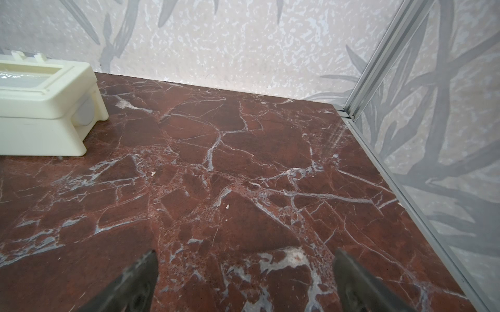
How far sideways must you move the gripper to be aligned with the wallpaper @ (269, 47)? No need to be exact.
right 0.05 metres
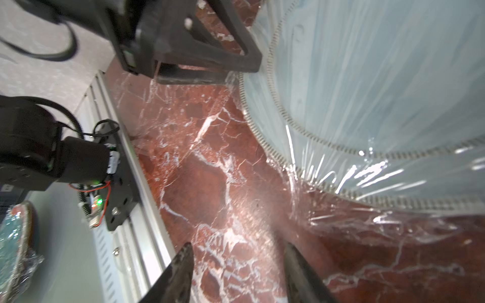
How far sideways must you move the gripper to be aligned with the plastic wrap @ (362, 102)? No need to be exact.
right 0.09 metres
